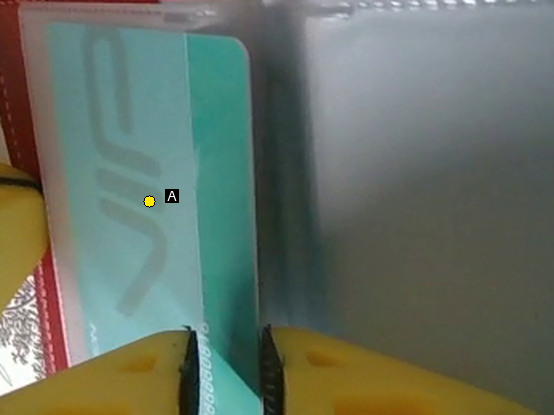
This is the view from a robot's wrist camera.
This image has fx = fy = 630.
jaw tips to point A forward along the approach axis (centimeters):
2.3
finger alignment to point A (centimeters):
left 1.4 and up 1.2
